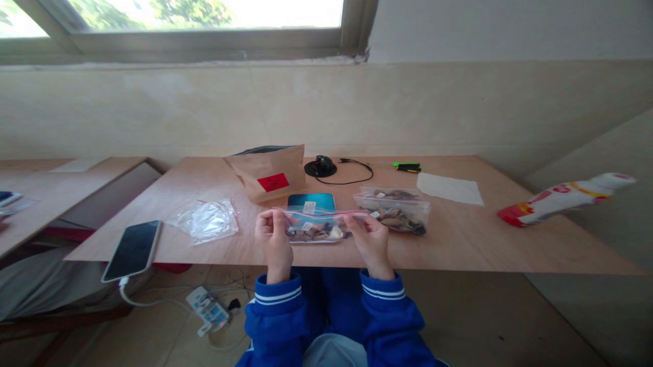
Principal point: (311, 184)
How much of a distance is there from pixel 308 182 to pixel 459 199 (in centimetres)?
46.3

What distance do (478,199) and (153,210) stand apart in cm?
94.6

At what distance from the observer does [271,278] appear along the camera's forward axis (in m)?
0.244

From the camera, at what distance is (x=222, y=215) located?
456 mm

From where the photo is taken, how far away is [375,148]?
2.094ft

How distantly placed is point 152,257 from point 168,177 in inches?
15.39

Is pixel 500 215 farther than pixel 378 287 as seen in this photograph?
Yes

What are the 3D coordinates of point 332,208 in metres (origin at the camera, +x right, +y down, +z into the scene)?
(0.056, 0.086, 0.431)

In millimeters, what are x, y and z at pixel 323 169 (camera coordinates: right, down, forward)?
(42, -75, 599)

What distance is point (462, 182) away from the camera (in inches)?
21.18

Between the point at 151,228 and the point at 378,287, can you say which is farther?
the point at 151,228

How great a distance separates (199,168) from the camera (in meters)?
0.642

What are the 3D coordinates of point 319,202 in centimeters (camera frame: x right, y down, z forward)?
(2.2, 6.5, 45.6)

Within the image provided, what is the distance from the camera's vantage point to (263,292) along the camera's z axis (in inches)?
9.39

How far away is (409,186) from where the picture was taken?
1.726 ft

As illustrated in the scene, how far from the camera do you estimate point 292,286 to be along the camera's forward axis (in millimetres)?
242

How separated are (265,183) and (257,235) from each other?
0.182 metres

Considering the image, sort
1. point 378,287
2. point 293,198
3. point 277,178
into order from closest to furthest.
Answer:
1. point 378,287
2. point 277,178
3. point 293,198

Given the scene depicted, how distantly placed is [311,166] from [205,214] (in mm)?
392

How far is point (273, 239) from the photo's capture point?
0.832 feet

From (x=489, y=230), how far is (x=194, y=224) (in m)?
0.745

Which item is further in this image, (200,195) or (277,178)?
(200,195)

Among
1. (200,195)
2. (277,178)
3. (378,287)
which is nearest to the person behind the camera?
(378,287)
